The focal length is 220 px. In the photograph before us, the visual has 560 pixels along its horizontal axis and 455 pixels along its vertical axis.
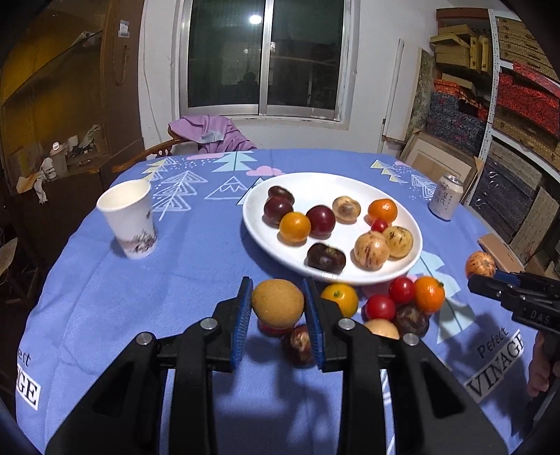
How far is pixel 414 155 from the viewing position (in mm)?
1247

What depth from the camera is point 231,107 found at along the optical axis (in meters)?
1.25

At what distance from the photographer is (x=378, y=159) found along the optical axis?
0.60 metres

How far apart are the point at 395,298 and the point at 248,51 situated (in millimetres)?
1513

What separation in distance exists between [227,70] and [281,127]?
21.69 inches

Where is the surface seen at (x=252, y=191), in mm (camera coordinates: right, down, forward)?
(-35, -57, 311)

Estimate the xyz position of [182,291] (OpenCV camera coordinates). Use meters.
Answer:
(-0.099, 0.064, 0.207)

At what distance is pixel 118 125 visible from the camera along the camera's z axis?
809mm

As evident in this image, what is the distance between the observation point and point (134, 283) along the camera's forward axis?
20.4 centimetres

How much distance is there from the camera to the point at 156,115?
1.06 meters

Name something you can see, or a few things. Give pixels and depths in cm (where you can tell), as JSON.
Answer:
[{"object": "small tan round fruit", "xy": [277, 302], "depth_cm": 10.2}, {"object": "paper cup", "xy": [130, 219], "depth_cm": 20.0}, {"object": "white oval plate", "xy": [350, 185], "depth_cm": 37.7}, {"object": "yellow-orange fruit", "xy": [340, 299]}]

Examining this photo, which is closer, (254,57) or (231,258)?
(231,258)

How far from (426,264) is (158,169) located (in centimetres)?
57.4

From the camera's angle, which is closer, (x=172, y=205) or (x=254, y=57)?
(x=172, y=205)

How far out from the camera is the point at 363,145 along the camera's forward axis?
1.40 metres

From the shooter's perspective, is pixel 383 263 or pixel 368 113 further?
pixel 368 113

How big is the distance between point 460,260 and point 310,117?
4.513 ft

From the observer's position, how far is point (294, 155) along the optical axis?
1.773 ft
